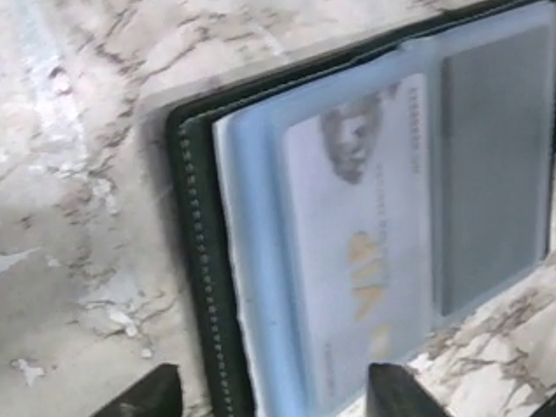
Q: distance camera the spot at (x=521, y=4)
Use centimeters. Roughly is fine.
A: approximately 24cm
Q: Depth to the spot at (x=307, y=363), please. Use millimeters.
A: approximately 204mm
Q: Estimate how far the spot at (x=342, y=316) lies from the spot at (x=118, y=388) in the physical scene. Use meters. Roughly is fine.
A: approximately 0.06m
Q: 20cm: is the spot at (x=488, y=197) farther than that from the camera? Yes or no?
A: yes
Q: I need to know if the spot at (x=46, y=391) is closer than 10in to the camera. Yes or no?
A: yes
